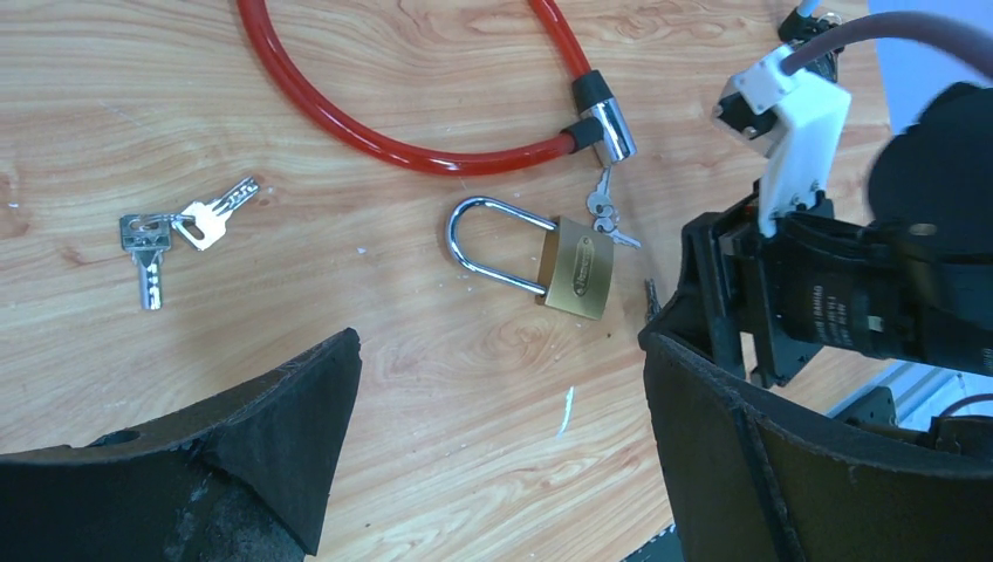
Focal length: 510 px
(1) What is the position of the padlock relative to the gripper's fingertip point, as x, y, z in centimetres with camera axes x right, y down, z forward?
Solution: 4.1, -1.7, 16.1
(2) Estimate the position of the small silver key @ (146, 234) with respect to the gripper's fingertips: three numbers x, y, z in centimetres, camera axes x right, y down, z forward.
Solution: -15.0, -3.9, 6.3
